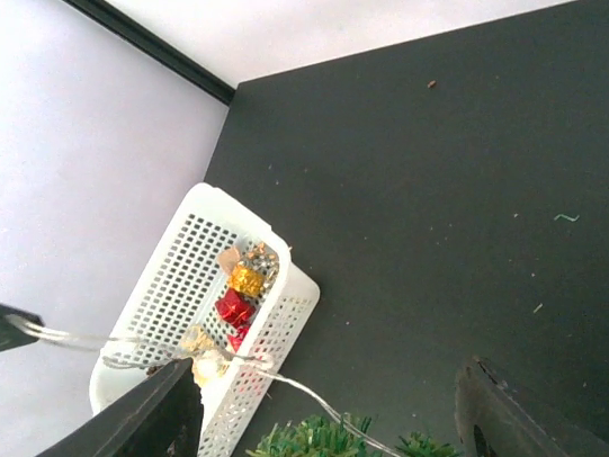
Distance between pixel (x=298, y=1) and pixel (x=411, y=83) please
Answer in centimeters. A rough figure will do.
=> It comes to 18 cm.
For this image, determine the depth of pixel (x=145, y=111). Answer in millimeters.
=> It's 807 mm away.
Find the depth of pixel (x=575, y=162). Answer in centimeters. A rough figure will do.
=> Approximately 38 cm.
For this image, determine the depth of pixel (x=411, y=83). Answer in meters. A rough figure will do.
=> 0.55 m, roughly.
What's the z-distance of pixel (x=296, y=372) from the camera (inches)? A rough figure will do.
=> It's 21 in away.
